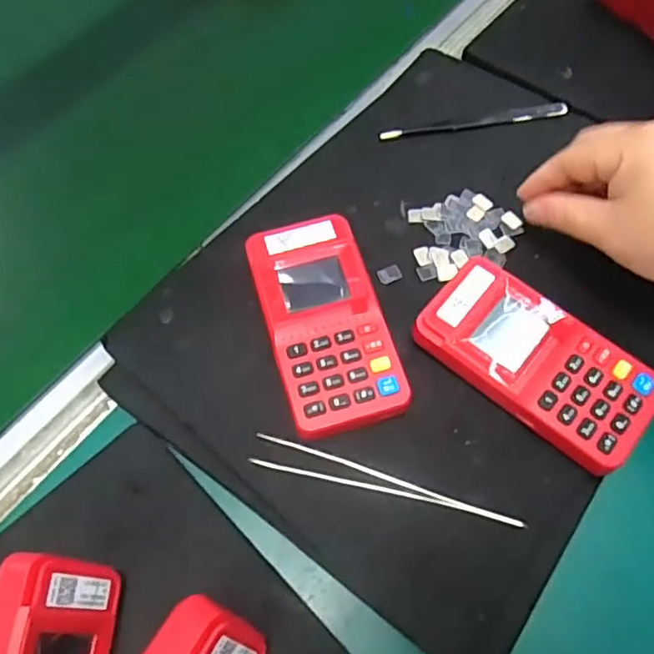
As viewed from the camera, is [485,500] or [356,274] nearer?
[485,500]

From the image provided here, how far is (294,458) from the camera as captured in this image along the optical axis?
30.9 cm

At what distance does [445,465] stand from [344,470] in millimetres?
52

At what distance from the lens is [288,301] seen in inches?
12.93

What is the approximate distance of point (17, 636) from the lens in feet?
0.751

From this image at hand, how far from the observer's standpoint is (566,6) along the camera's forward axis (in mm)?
488

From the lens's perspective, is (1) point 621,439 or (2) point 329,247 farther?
(2) point 329,247

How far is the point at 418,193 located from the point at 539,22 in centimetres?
21.0

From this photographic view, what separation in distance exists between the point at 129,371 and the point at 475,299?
195mm

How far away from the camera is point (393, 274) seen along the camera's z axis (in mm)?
359

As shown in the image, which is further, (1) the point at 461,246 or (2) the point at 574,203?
(1) the point at 461,246

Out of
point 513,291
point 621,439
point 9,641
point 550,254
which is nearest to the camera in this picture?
point 9,641

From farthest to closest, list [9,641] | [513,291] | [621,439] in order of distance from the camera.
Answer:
[513,291] → [621,439] → [9,641]

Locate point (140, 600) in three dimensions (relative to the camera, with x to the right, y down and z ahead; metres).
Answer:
(-0.090, 0.132, 0.293)

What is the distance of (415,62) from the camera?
45.2 cm

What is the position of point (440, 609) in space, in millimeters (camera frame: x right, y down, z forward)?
(54, 134, 288)

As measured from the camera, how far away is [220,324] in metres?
0.346

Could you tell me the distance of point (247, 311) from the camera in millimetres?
346

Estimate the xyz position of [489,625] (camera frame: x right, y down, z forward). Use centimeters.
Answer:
(7.6, 14.0, 28.6)

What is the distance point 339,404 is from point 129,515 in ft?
0.399

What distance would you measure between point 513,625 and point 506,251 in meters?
0.203

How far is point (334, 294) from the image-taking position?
0.331 metres

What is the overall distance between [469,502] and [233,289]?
17.2cm
